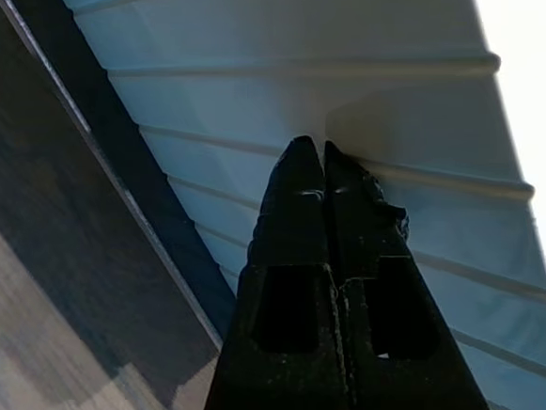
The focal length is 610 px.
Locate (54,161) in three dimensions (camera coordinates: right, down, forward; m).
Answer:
(-0.167, -0.033, 0.457)

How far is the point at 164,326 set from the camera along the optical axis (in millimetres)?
537

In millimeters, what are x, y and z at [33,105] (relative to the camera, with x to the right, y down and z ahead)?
(-178, -73, 442)

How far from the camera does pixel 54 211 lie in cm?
46.4

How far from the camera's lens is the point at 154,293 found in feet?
1.725

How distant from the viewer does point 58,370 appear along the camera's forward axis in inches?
19.22

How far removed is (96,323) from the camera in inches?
19.67

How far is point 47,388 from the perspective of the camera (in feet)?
1.589

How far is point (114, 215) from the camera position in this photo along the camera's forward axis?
1.608 ft

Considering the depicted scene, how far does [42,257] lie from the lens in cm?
46.4

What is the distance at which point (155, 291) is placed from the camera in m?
0.525

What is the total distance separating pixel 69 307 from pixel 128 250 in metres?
0.065

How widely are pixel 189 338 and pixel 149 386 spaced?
0.054 metres

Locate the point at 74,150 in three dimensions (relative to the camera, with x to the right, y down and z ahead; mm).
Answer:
(-154, -42, 464)
